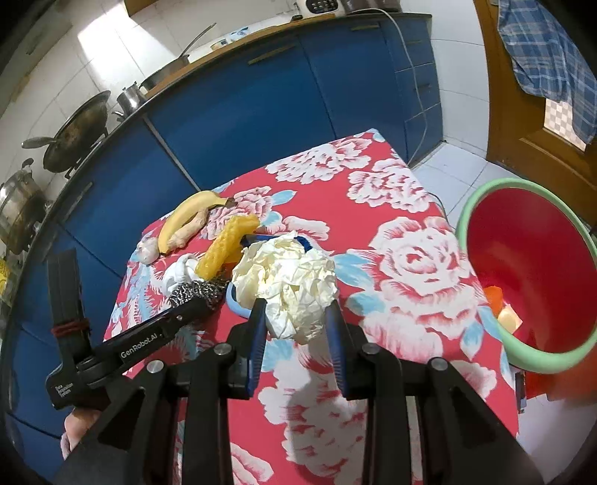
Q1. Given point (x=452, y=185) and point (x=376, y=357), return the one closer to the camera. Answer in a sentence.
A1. In this photo, of point (x=452, y=185) and point (x=376, y=357), the one closer to the camera is point (x=376, y=357).

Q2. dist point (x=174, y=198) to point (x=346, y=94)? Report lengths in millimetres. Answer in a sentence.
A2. From point (x=174, y=198) to point (x=346, y=94) it is 632 mm.

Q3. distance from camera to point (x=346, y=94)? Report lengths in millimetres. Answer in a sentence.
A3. As far as I can tell, point (x=346, y=94) is 631 mm from the camera.

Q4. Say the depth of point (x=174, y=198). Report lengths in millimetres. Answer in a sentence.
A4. Measured from the camera, point (x=174, y=198) is 558 mm away.

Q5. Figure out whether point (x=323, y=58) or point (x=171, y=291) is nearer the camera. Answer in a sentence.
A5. In the depth comparison of point (x=171, y=291) and point (x=323, y=58), the closer one is point (x=171, y=291).

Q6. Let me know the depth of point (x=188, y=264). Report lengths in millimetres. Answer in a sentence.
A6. Point (x=188, y=264) is at a depth of 252 mm.

